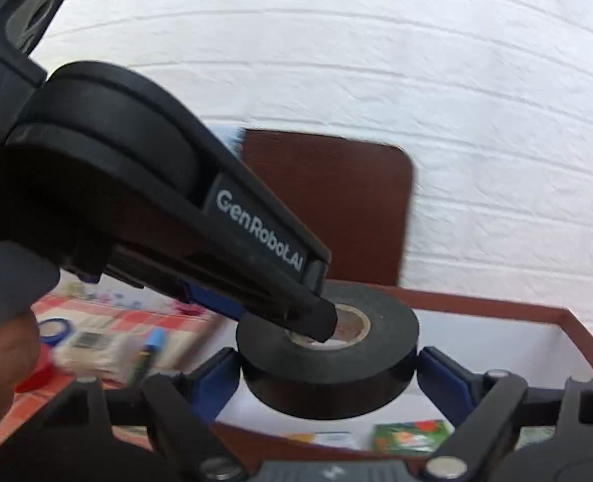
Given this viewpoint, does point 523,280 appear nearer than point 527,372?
No

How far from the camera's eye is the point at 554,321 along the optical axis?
265 mm

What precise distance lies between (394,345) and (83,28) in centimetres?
60.5

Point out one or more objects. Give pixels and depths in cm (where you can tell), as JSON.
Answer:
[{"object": "red tape roll", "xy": [36, 371]}, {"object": "blue tape roll", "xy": [54, 330], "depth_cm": 35.0}]

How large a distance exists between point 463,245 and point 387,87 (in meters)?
0.217

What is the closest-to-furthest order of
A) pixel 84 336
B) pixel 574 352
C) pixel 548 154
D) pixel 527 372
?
pixel 574 352 → pixel 527 372 → pixel 84 336 → pixel 548 154

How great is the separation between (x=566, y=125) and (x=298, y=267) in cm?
48.2

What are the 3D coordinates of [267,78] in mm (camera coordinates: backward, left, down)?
(-437, 39, -198)

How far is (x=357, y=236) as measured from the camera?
439mm

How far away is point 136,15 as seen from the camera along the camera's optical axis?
1.432 ft

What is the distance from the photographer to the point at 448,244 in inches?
17.66

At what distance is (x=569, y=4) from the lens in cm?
35.7

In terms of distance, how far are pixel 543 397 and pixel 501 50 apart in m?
0.469

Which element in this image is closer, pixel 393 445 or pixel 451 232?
pixel 393 445

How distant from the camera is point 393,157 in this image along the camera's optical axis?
0.420 metres

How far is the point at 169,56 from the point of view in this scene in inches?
17.49

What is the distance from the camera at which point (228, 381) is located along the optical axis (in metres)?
0.116

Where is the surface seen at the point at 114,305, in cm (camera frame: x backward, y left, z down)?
(-47.0, 24.8, 8.3)
